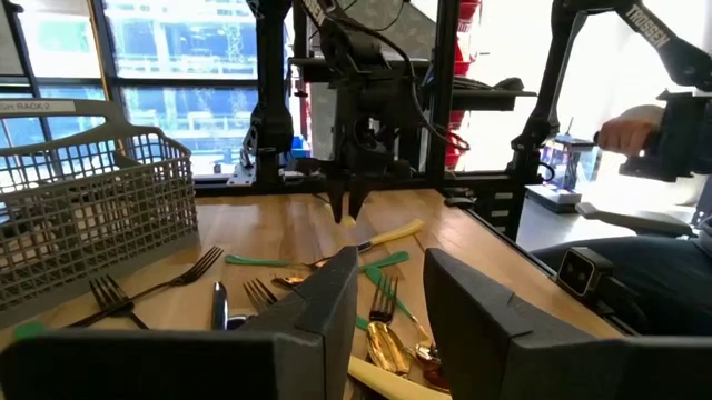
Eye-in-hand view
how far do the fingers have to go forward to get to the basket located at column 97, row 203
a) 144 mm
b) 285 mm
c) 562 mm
b
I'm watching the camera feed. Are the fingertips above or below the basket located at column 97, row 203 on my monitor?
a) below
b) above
a
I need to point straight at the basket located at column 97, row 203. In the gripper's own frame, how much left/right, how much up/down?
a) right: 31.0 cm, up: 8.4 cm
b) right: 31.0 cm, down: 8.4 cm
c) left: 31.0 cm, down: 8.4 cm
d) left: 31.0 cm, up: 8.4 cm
c
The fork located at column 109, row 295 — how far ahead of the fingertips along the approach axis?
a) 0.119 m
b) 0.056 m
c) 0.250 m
c
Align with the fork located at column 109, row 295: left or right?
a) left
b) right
a
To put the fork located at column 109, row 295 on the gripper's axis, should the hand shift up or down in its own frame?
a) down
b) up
a
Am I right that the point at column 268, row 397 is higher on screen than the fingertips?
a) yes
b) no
b
